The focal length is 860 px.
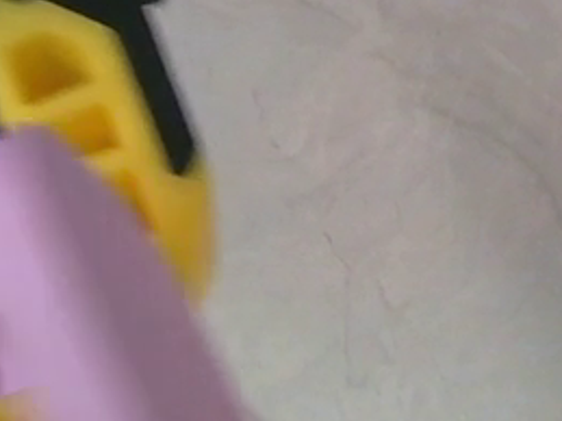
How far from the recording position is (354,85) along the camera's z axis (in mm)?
519

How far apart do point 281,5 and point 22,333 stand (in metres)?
0.507

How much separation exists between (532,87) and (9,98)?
41.9cm

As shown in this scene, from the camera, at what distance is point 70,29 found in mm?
130

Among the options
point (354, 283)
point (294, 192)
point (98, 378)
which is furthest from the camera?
point (294, 192)

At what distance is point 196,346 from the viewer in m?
0.084

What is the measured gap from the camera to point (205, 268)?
13.1cm

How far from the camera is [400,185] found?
0.477 metres

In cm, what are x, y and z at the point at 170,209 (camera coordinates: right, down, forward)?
(-1.6, -0.1, 12.8)

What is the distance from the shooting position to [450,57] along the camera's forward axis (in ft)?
1.702

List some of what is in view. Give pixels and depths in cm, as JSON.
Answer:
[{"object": "blurred lid", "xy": [92, 352], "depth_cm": 7.7}]

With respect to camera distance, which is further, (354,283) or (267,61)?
(267,61)

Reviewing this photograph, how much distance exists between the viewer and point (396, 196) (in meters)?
0.473

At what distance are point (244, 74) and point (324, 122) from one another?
6.6 centimetres

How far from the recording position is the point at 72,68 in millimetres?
133

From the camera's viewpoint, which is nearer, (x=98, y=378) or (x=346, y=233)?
(x=98, y=378)

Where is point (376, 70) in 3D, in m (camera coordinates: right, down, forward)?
(0.059, -0.087, 0.523)

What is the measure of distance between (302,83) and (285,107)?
0.069 feet
